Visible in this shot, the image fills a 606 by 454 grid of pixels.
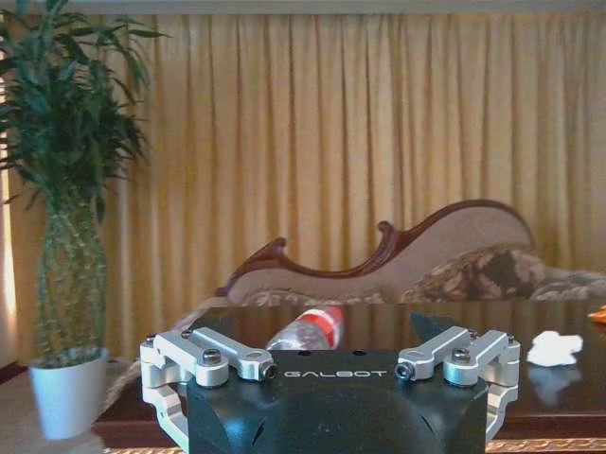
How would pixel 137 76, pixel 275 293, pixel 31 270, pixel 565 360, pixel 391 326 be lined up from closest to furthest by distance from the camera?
pixel 565 360, pixel 391 326, pixel 275 293, pixel 137 76, pixel 31 270

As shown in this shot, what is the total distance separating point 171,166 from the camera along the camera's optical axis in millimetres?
2448

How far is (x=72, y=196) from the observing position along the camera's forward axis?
69.84 inches

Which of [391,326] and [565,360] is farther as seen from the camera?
[391,326]

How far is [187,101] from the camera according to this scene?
7.997 feet

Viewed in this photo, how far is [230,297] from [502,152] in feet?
6.682

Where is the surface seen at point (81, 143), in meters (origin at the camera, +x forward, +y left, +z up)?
(1.710, 1.034, 0.411)

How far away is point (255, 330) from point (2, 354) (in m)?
2.560

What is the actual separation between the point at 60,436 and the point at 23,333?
106.2cm

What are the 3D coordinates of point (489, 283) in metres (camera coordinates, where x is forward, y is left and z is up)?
(1.688, -0.838, -0.235)

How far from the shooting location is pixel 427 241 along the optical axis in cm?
195.9

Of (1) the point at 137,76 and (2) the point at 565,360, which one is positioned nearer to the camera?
(2) the point at 565,360

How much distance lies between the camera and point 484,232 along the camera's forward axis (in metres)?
1.930

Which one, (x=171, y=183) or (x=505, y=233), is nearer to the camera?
(x=505, y=233)

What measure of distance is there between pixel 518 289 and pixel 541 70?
174.4 cm

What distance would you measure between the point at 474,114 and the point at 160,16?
219.5 cm

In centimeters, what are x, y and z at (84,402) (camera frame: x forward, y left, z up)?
(175.6, 105.0, -81.5)

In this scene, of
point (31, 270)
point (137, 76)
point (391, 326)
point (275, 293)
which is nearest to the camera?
point (391, 326)

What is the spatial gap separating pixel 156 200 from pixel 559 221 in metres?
2.720

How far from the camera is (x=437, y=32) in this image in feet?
8.232

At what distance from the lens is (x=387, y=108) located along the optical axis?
2.442 m

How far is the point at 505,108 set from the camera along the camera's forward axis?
2.521 meters

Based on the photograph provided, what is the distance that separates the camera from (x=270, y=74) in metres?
2.454
